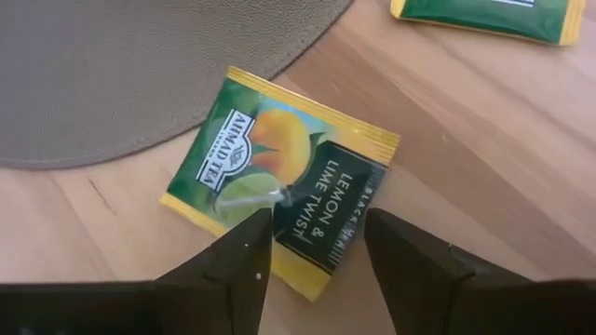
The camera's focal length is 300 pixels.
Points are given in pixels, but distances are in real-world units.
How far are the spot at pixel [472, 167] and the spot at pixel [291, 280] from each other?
About 2.8 inches
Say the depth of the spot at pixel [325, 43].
About 4.5 inches
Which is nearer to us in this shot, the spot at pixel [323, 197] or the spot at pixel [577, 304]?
The spot at pixel [577, 304]
